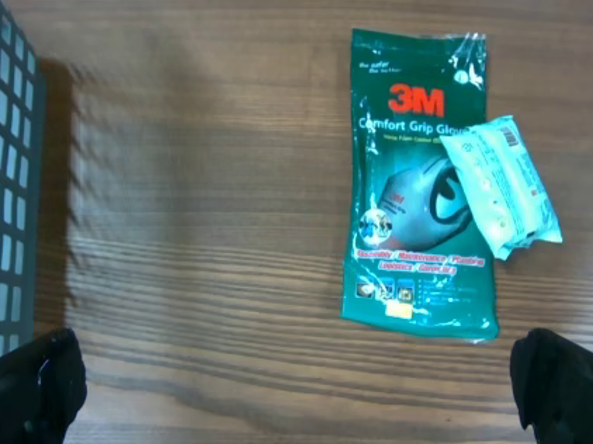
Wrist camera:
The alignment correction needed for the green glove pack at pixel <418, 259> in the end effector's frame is 9.9 cm right and 15.6 cm down.
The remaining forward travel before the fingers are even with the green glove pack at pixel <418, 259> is 26.3 cm.
